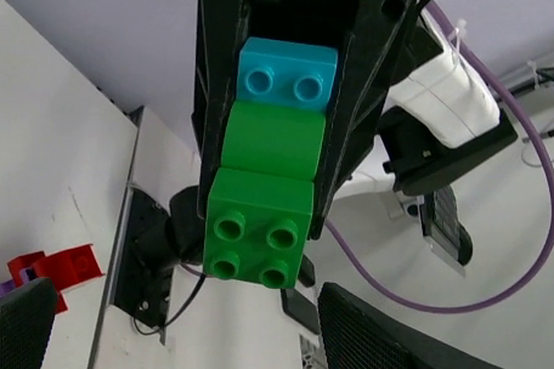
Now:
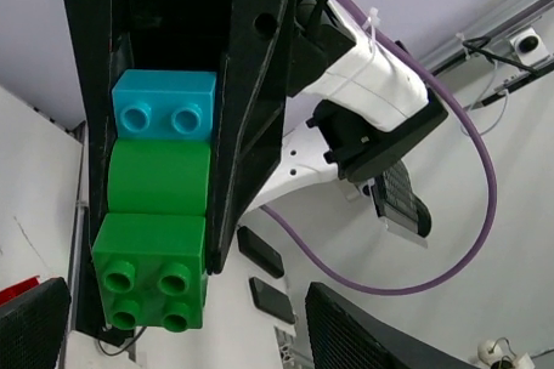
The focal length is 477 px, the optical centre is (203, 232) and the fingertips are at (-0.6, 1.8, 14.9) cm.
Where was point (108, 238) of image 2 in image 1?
[225, 187]
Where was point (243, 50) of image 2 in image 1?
[368, 29]
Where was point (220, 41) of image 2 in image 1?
[337, 22]
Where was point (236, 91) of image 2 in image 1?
[356, 67]
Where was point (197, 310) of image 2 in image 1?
[297, 269]
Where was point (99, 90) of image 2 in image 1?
[221, 53]
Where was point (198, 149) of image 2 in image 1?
[312, 119]
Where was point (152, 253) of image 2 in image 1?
[265, 206]
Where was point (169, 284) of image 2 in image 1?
[276, 239]
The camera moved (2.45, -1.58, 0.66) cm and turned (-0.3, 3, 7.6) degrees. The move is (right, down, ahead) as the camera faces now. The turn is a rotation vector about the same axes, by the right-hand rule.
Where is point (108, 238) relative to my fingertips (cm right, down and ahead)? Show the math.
Same point in image 1: (225, 187)
Lens distortion: small
With the camera's turn undone = (225, 187) rotated by (0.3, -3, -7.6) degrees = (194, 184)
Shift in x = 194 - 108 = 86 px
Pixels from centre = 194 - 203 = -9 px
Depth = (focal length × move right - pixels from centre × move ahead) / shift = (477 × 2.45 - (-9) × 0.66) / 86 = (1168.65 - (-5.94)) / 86 = 1174.59 / 86 = 13.7 cm
Right of the camera = (x - centre x) × depth / focal length = (108 - 203) × 13.7 / 477 = -2.7 cm
Down from the camera = (y - centre y) × depth / focal length = (238 - 232) × 13.7 / 477 = 0.2 cm
From the fingertips = (right, down, depth) - fingertips = (-2.7, 0.2, 13.7) - (-0.6, 1.8, 14.9) = (-2.1, -1.6, -1.2) cm
Would closing now pinch that exact spot? no
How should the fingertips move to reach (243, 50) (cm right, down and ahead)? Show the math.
Same point in image 1: (368, 29)
Lens distortion: small
With the camera's turn undone = (368, 29) rotated by (0.3, -3, -7.6) degrees = (313, 11)
Shift in x = 313 - 243 = 70 px
Pixels from centre = 313 - 203 = 110 px
Depth = (focal length × move right - pixels from centre × move ahead) / shift = (477 × 2.45 - 110 × 0.66) / 70 = (1168.65 - 72.6) / 70 = 1096.05 / 70 = 15.7 cm
Right of the camera = (x - centre x) × depth / focal length = (243 - 203) × 15.7 / 477 = 1.3 cm
Down from the camera = (y - centre y) × depth / focal length = (50 - 232) × 15.7 / 477 = -6.0 cm
From the fingertips = (right, down, depth) - fingertips = (1.3, -6.0, 15.7) - (-0.6, 1.8, 14.9) = (1.9, -7.8, 0.8) cm
Would closing now pinch that exact spot? no
